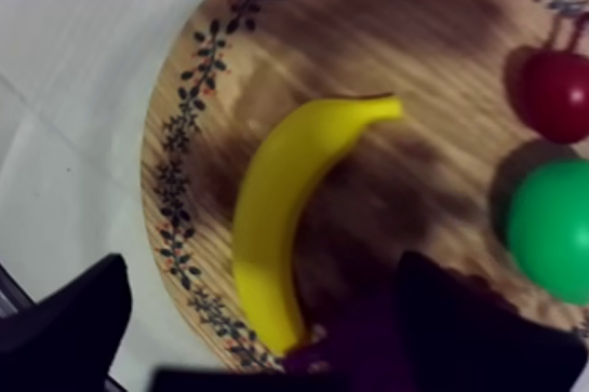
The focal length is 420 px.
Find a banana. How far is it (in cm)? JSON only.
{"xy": [313, 138], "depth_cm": 19.2}
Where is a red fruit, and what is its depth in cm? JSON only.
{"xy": [563, 89], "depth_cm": 14.7}
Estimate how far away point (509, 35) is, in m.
0.183
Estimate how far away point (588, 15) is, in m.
0.163
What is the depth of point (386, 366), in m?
0.175
